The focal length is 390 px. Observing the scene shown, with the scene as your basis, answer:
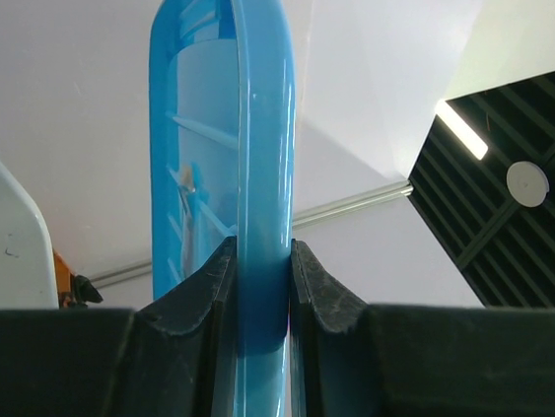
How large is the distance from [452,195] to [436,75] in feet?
5.737

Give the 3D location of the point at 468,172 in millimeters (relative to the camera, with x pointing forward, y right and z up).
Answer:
(2192, 1077, 206)

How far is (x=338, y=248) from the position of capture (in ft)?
3.193

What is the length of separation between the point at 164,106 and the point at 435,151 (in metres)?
2.459

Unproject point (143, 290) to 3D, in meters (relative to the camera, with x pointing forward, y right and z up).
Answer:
(0.912, -0.319, -0.195)

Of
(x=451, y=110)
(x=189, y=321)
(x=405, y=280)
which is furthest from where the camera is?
(x=451, y=110)

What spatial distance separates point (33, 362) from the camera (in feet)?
0.104

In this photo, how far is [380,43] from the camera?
2.144ft

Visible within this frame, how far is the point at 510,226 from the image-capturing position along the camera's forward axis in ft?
6.504

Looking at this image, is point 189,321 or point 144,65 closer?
point 189,321

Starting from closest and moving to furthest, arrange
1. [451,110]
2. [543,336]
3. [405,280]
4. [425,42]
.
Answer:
1. [543,336]
2. [425,42]
3. [405,280]
4. [451,110]

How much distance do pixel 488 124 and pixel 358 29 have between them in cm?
169.1

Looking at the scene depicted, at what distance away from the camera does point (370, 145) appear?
0.876m

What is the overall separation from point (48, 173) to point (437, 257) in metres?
0.866

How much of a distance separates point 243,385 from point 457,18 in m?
0.756

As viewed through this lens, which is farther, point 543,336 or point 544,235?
point 544,235

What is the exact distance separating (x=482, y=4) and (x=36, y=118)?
75.7cm

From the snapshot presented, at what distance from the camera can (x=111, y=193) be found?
71.5 centimetres

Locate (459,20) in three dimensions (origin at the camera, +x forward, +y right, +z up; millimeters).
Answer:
(686, 325, 335)

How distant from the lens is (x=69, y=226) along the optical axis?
73.8cm

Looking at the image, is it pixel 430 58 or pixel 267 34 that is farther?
pixel 430 58

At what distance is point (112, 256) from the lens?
0.871 m

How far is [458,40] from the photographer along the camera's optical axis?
72.4cm
